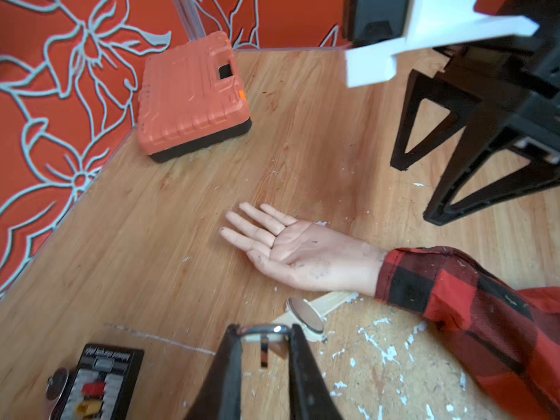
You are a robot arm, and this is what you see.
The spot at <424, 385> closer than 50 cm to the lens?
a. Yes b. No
a
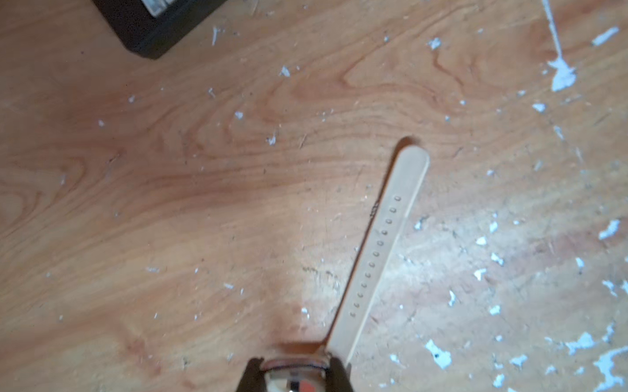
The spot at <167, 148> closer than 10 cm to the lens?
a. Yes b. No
b
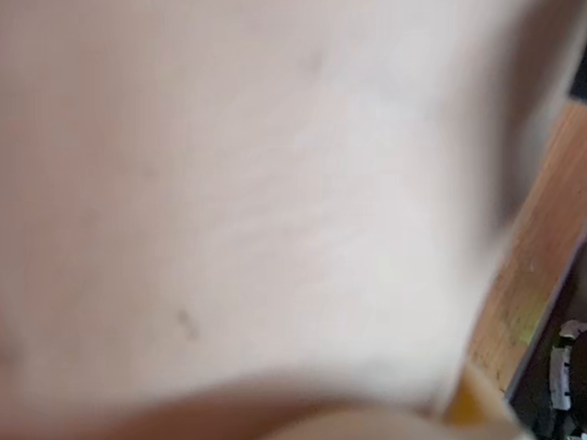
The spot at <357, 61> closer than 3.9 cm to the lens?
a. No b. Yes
a
